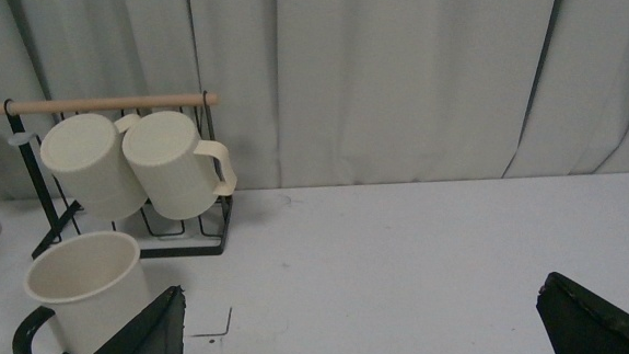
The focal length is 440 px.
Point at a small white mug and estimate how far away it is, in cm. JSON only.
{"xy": [81, 149], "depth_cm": 42.5}
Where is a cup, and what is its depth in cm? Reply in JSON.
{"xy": [85, 277], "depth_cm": 42.7}
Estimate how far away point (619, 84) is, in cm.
58.4
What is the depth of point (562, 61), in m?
0.55
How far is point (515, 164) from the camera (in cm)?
65.8
